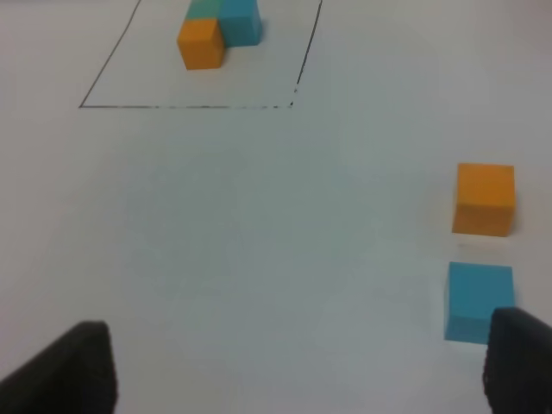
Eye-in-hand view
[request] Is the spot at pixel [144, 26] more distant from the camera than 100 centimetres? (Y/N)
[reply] N.
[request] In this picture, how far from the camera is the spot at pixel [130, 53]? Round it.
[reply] 61 centimetres.
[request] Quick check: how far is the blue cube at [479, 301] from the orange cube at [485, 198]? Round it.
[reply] 8 centimetres.
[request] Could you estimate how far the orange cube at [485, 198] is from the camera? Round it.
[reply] 37 centimetres.
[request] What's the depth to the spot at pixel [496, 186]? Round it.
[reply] 37 centimetres.
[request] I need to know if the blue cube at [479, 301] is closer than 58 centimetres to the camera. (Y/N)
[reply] Y.
